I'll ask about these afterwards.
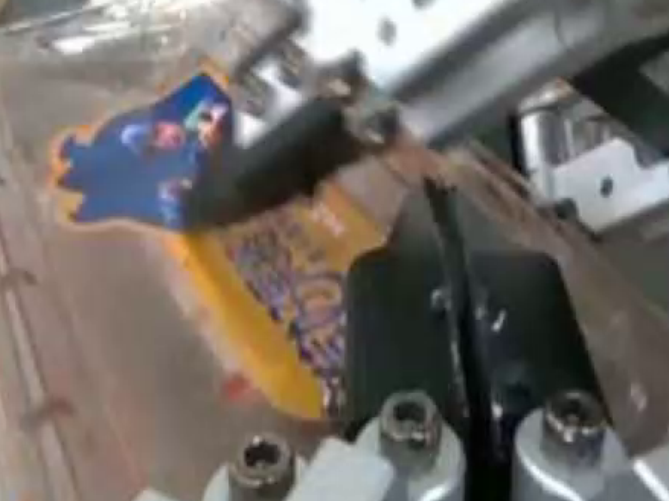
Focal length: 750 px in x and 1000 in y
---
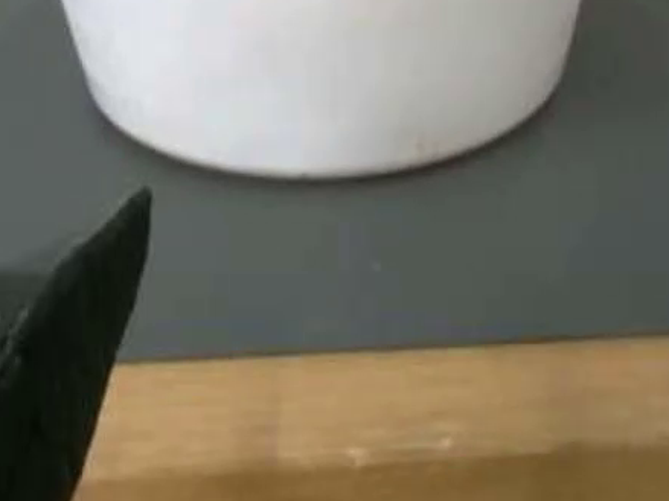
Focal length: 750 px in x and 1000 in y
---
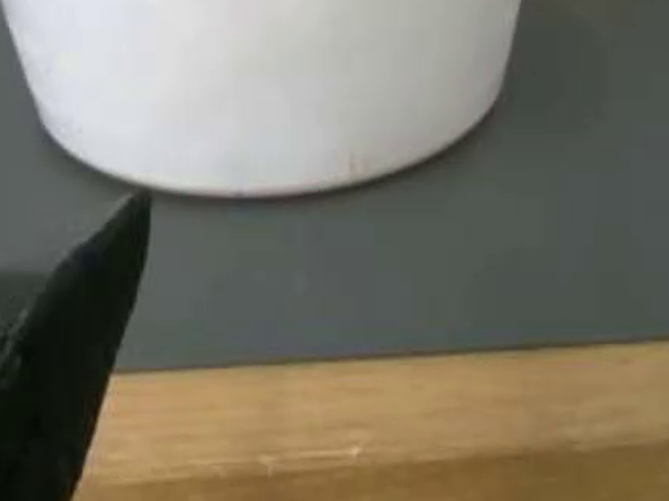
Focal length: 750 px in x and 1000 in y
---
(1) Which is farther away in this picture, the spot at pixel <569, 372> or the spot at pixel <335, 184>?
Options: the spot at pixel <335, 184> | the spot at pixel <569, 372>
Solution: the spot at pixel <335, 184>
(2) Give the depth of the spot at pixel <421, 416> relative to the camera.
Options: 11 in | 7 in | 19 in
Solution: 7 in
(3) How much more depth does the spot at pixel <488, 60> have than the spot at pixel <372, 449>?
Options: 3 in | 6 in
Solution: 3 in
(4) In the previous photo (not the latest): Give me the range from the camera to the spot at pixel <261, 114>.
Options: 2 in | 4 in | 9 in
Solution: 9 in
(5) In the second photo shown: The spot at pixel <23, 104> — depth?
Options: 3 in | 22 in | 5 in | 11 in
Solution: 11 in
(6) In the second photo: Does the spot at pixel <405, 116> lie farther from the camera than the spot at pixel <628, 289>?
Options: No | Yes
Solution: Yes
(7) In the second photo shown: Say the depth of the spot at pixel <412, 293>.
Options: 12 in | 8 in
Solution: 8 in
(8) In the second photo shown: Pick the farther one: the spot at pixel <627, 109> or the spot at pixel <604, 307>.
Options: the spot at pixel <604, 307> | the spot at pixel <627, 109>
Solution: the spot at pixel <627, 109>
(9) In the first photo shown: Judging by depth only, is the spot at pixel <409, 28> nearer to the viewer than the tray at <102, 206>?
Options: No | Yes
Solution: Yes
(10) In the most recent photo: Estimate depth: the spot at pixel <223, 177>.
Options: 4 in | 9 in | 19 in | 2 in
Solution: 9 in
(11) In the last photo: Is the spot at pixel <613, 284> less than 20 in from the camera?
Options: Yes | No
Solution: Yes
